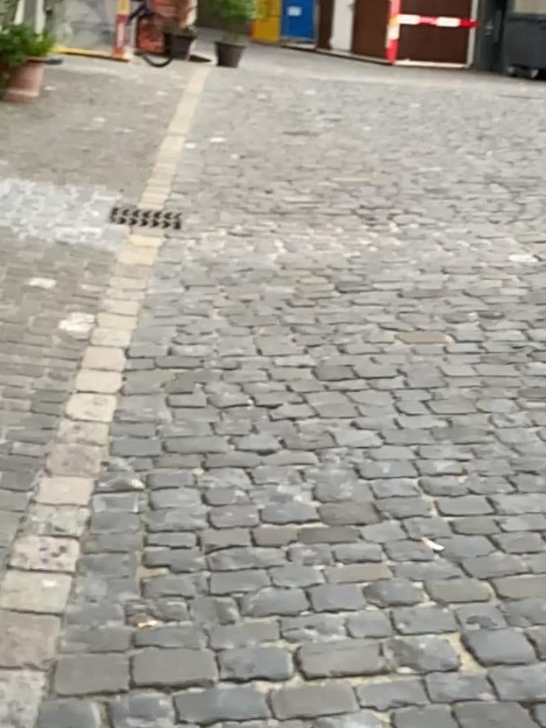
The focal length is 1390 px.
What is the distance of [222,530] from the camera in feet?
11.6

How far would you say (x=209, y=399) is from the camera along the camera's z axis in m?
4.49

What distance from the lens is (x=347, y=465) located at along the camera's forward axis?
13.1 ft

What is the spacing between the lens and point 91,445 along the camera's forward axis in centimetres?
402

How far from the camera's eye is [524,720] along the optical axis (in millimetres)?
2758

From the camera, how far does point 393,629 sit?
10.2 feet
